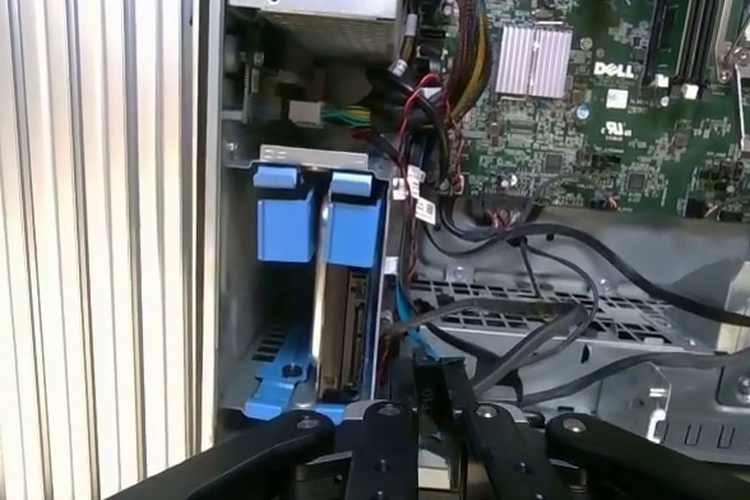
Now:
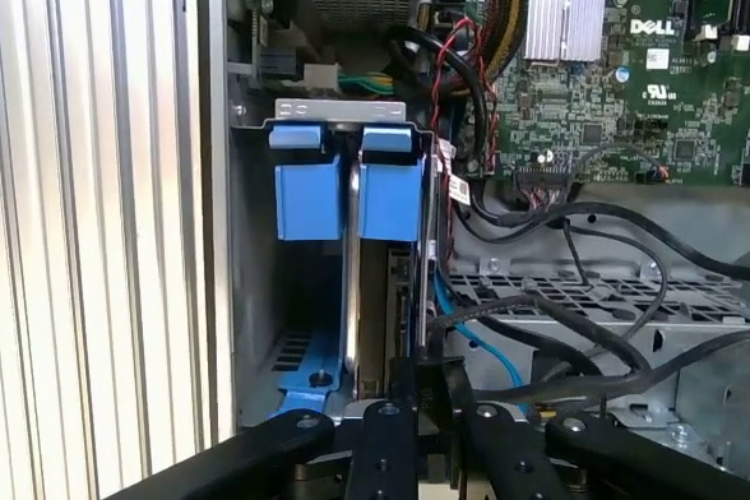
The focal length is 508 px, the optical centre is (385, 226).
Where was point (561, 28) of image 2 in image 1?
[530, 67]
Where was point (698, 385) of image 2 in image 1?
[615, 394]
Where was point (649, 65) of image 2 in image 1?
[609, 104]
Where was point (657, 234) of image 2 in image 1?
[606, 255]
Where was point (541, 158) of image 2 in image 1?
[504, 183]
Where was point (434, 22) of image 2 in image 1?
[416, 54]
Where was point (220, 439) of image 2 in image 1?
[204, 423]
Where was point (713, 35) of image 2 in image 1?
[665, 83]
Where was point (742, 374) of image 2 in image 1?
[642, 390]
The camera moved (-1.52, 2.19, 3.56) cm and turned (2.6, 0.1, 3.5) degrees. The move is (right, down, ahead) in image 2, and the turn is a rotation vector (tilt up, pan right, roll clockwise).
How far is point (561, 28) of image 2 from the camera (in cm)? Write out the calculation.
In image 1: (530, 67)
Lens distortion: small
Without the rotation = (530, 67) rotated by (-2.6, -0.1, -3.5) degrees = (518, 84)
Shift in y = 84 - 28 = 56 px
Pixels from centre = 84 - 226 = -142 px
Depth = (focal length * move down - pixels from centre * move ahead) / shift = (508 * 2.19 - (-142) * 3.56) / 56 = (1112.52 - (-505.52)) / 56 = 1618.04 / 56 = 28.9 cm
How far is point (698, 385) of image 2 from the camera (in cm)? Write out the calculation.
In image 1: (615, 394)
Lens distortion: small
Without the rotation = (615, 394) rotated by (-2.6, -0.1, -3.5) degrees = (628, 405)
Shift in x = 628 - 698 = -70 px
Pixels from centre = 628 - 385 = 243 px
Depth = (focal length * move right - pixels from centre * move ahead) / shift = (508 * (-1.52) - 243 * 3.56) / (-70) = (-772.16 - 865.08) / (-70) = -1637.24 / (-70) = 23.4 cm
